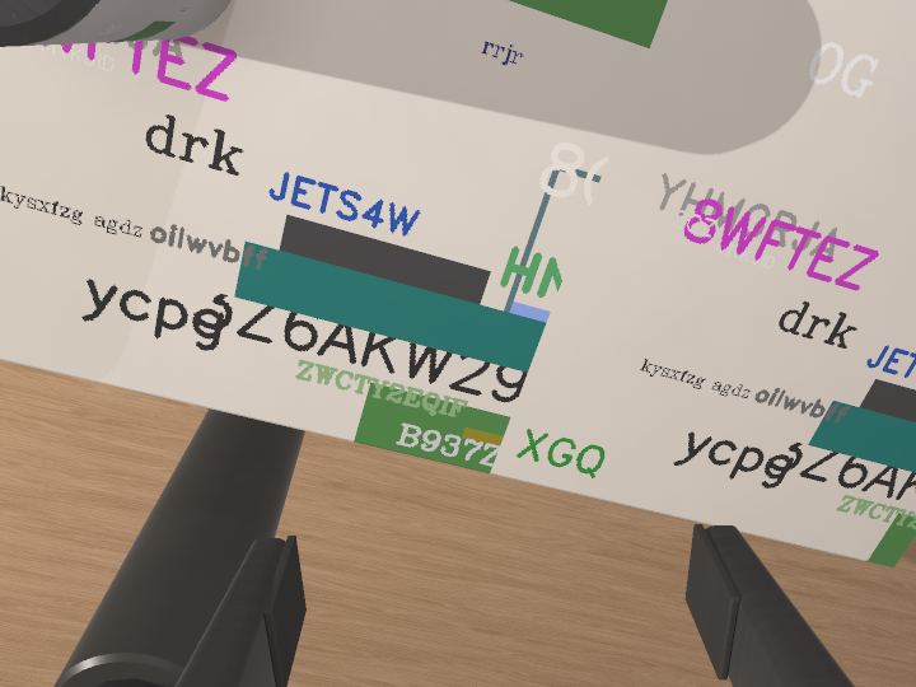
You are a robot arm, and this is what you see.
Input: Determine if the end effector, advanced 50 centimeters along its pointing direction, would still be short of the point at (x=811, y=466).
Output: no
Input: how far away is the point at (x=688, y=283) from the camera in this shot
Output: around 32.5 centimeters
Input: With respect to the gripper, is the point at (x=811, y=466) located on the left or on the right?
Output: right
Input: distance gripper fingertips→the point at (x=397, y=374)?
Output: around 21.0 centimeters
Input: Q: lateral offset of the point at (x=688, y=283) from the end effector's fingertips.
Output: right: 9.8 centimeters
